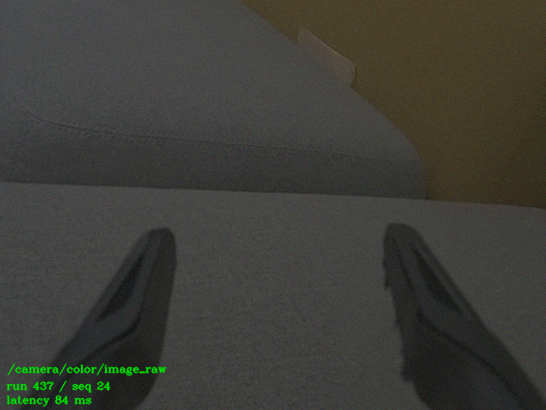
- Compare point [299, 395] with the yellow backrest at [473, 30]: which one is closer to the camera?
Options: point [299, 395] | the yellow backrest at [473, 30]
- point [299, 395]
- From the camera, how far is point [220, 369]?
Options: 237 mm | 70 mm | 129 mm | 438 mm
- 237 mm
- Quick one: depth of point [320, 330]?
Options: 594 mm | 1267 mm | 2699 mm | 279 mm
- 279 mm
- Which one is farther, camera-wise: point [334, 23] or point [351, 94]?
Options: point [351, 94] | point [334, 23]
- point [334, 23]
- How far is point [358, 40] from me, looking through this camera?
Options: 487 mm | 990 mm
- 990 mm
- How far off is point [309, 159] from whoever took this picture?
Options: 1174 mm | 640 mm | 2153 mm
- 640 mm
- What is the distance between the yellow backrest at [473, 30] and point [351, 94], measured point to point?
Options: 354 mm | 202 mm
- 202 mm
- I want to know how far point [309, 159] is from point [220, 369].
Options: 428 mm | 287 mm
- 428 mm
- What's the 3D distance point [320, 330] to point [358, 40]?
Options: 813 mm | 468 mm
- 813 mm
